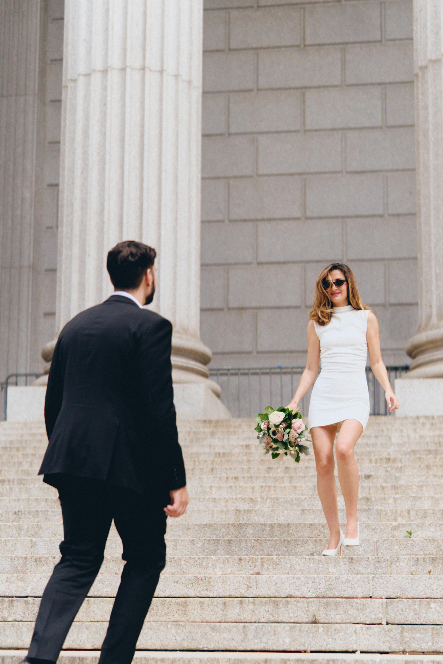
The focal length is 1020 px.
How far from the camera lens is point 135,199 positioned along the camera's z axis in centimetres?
1232

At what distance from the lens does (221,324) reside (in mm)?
19206

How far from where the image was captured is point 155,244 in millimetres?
12382

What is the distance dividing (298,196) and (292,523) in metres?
13.5

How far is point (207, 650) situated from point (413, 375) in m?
7.46

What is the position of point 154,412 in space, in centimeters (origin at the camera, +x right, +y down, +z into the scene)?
(-26, 31, 397)

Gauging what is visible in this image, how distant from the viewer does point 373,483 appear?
25.6ft

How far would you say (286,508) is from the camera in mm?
7205

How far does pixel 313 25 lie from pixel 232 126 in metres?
2.48

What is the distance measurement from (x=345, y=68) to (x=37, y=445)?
12626 mm

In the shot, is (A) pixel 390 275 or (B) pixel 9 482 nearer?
(B) pixel 9 482

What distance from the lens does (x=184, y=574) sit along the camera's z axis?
18.3 ft

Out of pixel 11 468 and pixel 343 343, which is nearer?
pixel 343 343

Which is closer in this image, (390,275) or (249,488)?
(249,488)

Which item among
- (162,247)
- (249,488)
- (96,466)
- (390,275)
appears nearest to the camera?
(96,466)

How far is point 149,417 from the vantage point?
3.98 meters

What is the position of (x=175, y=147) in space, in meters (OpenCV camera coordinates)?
(-0.57, -2.27, 12.65)

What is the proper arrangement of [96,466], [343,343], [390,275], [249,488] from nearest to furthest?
[96,466], [343,343], [249,488], [390,275]

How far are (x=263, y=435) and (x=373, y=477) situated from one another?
6.09 feet

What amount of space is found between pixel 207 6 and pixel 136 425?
57.3 ft

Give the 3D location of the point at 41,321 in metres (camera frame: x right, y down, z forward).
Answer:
(-3.42, -0.19, 19.32)

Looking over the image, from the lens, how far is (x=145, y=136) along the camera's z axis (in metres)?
12.5

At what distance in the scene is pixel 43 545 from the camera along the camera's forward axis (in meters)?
6.28
